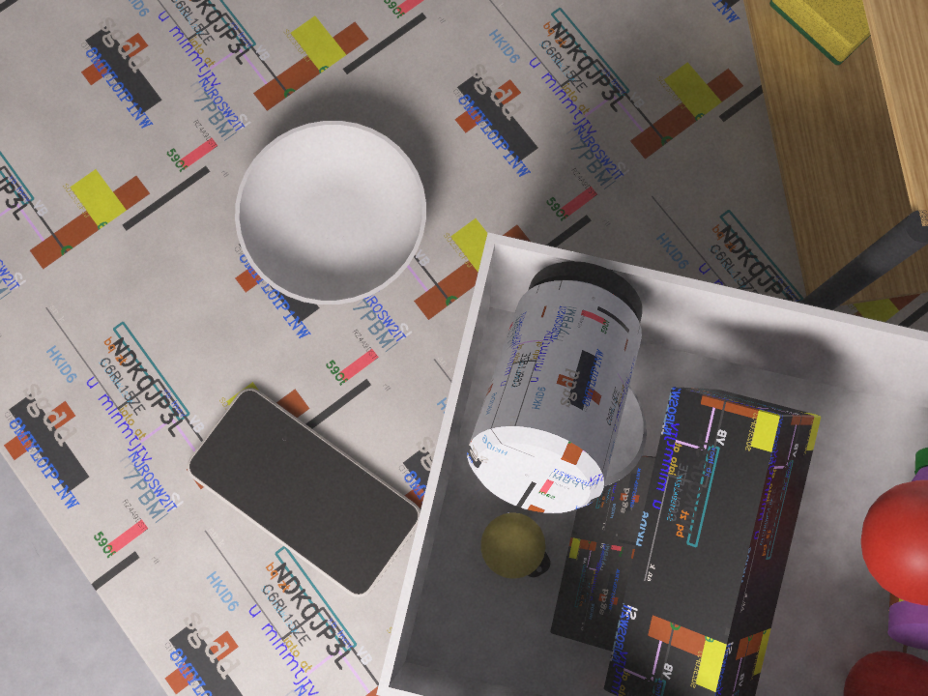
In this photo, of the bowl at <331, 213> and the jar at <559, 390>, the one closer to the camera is the jar.
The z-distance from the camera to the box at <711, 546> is 25.6 inches.
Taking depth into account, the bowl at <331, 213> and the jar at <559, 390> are 12.0 inches apart.
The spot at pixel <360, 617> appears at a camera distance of 31.3 inches.
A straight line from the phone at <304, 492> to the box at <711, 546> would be 11.4 inches long.
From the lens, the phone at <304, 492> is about 31.5 inches away.
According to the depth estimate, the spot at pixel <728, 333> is 29.3 inches from the camera.
